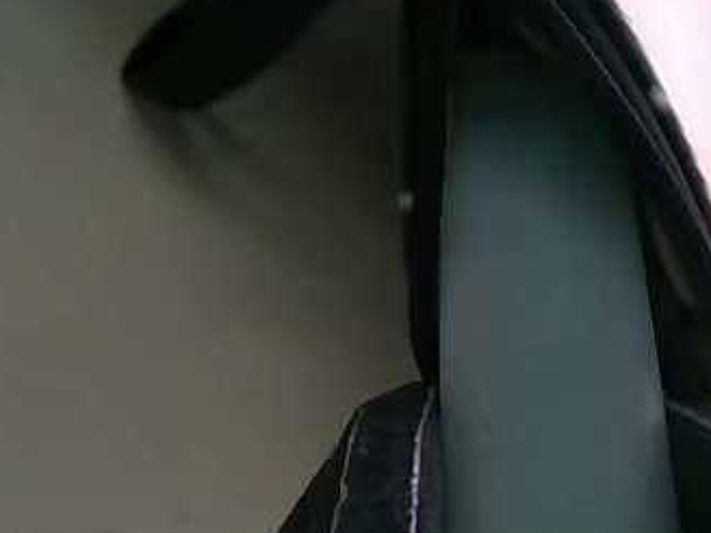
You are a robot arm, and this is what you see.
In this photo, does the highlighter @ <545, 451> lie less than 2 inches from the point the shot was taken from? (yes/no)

no

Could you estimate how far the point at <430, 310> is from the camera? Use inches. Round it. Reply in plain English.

4 inches from the camera.

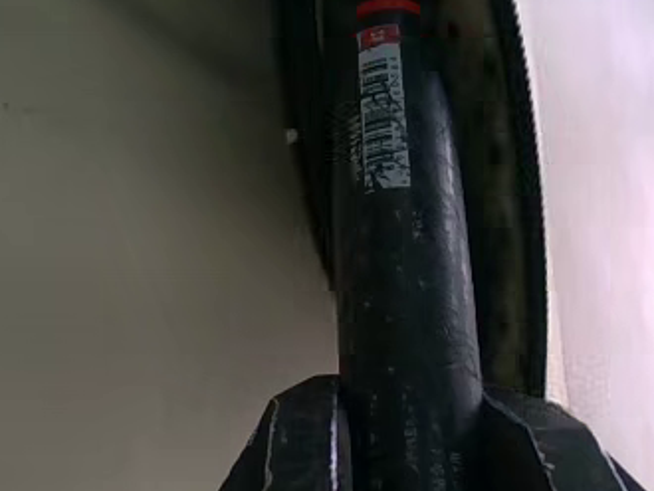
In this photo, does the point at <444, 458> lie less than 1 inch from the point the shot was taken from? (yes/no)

no

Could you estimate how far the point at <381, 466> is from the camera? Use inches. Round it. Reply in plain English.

3 inches from the camera.

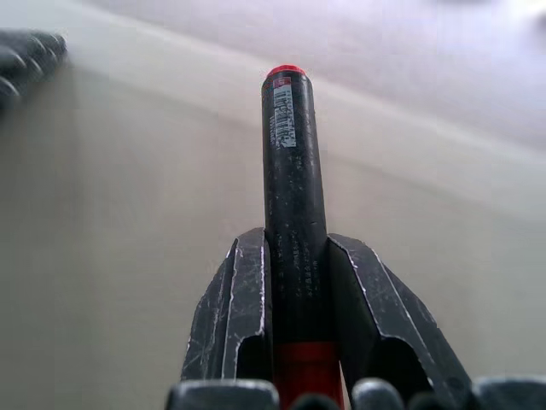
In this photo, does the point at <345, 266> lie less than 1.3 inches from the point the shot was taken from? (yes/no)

no

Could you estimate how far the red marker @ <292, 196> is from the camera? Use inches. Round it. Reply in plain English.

4 inches from the camera.

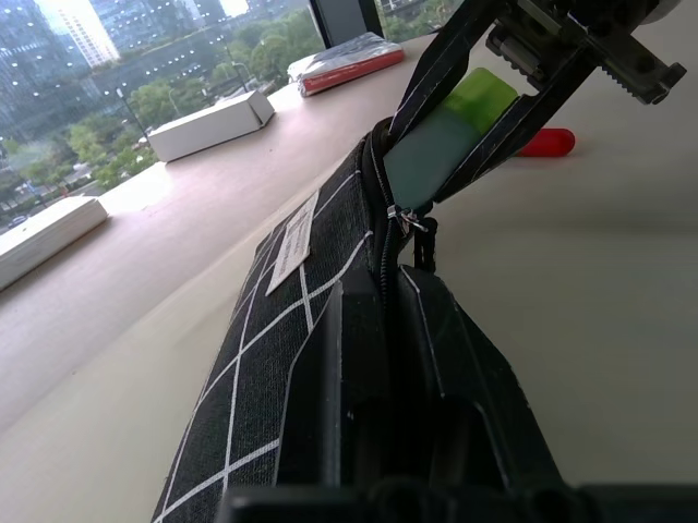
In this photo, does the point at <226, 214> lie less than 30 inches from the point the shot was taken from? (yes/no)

yes

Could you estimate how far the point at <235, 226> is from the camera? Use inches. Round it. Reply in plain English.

13 inches from the camera.

